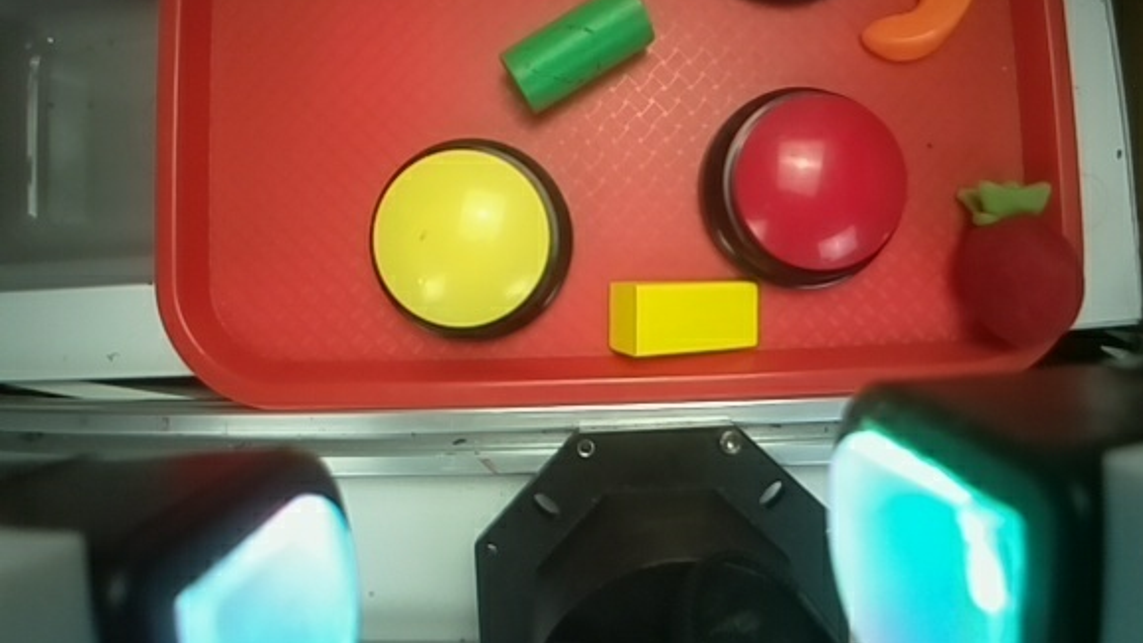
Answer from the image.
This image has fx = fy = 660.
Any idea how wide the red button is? ~73 mm
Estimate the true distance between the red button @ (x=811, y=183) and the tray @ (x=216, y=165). ~260 mm
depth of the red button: ~254 mm
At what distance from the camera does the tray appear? ~290 mm
